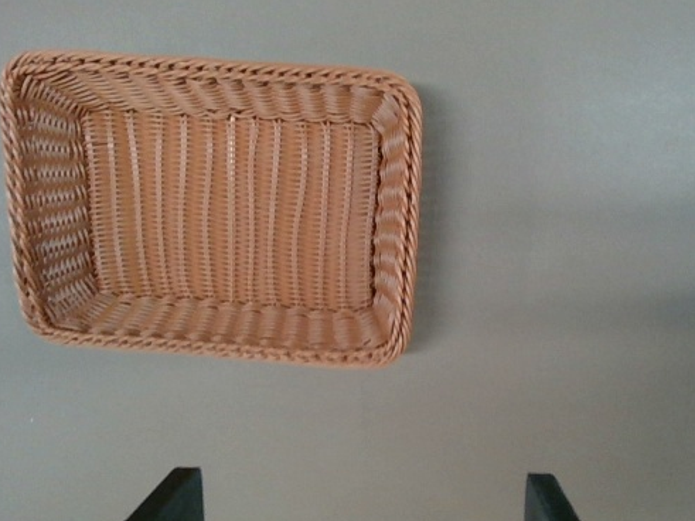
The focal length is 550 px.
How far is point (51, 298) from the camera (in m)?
0.491
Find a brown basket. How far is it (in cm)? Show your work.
Location: (214, 207)
Endpoints: (9, 196), (416, 221)
Span in pixels = √((416 − 9)² + (221 − 196)²) = 408 px
Physical span ≈ 34.3 cm
Distance = focal length × physical span / span in pixels = 550 × 34.3 / 408 = 46.2 cm
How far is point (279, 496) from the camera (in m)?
0.575
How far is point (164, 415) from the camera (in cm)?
56.1
